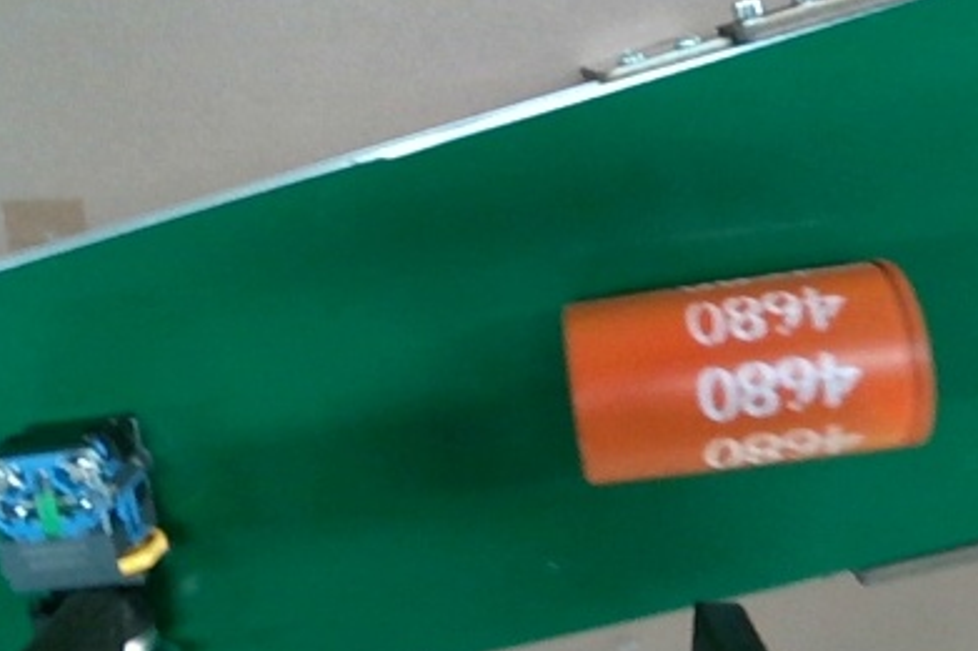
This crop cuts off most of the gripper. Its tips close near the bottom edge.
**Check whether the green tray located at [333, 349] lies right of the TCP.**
No

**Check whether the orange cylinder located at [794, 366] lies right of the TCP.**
Yes

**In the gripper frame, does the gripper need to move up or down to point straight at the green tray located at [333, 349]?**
Up

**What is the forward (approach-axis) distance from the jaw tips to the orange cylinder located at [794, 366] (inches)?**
2.3 in

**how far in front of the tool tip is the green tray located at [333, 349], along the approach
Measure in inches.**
4.1 in

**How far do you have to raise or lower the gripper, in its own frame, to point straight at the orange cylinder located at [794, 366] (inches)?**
1.2 in up

